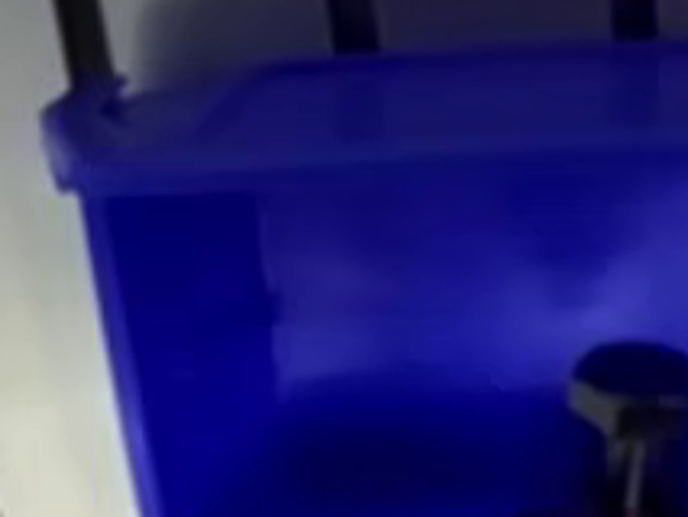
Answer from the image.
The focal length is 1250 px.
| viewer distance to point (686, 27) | 21.5 cm |
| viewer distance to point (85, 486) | 25.9 cm |
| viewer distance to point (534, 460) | 24.3 cm |
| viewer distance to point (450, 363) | 23.9 cm |
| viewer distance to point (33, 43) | 22.8 cm |
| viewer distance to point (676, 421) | 15.5 cm |
